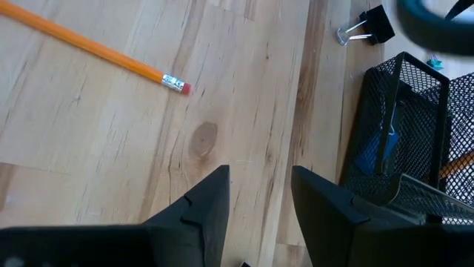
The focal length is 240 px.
Q: Before grasping, the arm should get the black binder clip into the image centre. Should the camera yaw right or left?
A: right
Q: Compared with panning left, does panning the camera right carry less or more chance of the black binder clip blocking the middle of the view?
A: more
